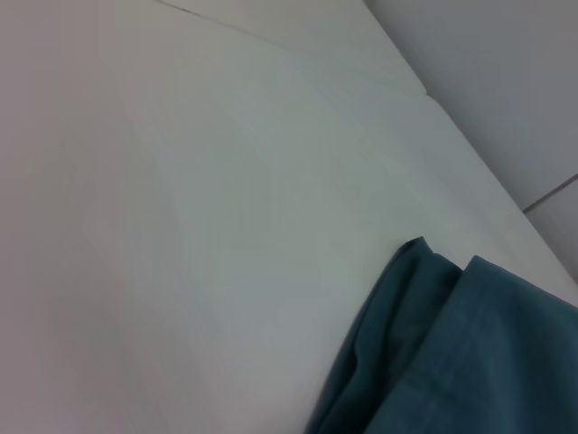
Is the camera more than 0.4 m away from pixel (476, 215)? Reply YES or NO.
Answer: YES
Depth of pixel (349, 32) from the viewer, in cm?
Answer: 67.0
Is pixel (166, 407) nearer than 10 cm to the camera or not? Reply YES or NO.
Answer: NO
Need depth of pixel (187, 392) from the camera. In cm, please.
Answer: 20.2
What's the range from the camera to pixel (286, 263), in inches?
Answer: 11.5
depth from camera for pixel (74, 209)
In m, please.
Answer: 0.219
